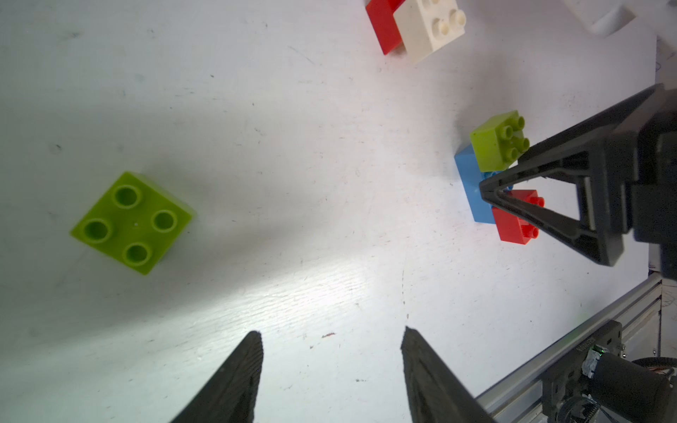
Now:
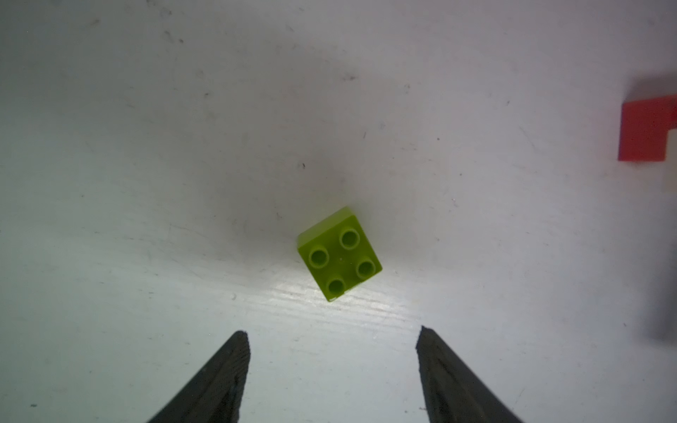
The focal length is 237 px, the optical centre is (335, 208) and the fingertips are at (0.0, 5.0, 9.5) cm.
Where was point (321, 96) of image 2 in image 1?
[41, 63]
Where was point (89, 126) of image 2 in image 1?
out of view
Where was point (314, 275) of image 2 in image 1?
[103, 251]
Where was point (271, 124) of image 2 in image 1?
out of view
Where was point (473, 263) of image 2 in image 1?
[307, 182]
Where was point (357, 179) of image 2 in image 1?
[136, 142]
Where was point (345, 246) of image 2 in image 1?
[123, 206]
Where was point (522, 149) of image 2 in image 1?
[301, 65]
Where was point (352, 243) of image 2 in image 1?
[133, 200]
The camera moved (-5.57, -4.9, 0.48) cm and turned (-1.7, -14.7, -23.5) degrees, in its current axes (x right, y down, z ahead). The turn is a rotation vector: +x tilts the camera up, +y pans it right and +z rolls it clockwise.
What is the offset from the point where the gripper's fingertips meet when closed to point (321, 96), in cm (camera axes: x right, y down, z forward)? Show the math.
Same point in image 1: (41, 63)
Lens distortion: small
With the camera's turn undone = (41, 63) rotated by (1.7, 14.7, 23.5) degrees = (217, 7)
Shift in x = 217 - 321 = -104 px
Pixels from centre = 217 - 335 = -118 px
Depth = (focal length * move right - pixels from centre * move ahead) / shift = (237 * (-5.57) - (-118) * 0.48) / (-104) = (-1320.09 - (-56.64)) / (-104) = -1263.45 / (-104) = 12.1 cm
Right of the camera ~ -0.7 cm
Down from the camera ~ -5.4 cm
Offset = (right, down, depth) - fingertips = (-0.7, -5.4, 12.1) - (0.0, 5.0, 9.5) = (-0.7, -10.4, 2.6) cm
Between the fingers? no
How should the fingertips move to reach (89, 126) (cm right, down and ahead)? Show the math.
Same point in image 1: out of view, so can't triangulate
Depth by eye ~ 11.0 cm
Right of the camera ~ -11.5 cm
Down from the camera ~ -3.6 cm
Offset = (right, down, depth) - fingertips = (-11.5, -3.6, 11.0) - (0.0, 5.0, 9.5) = (-11.5, -8.6, 1.5) cm
Between the fingers? no
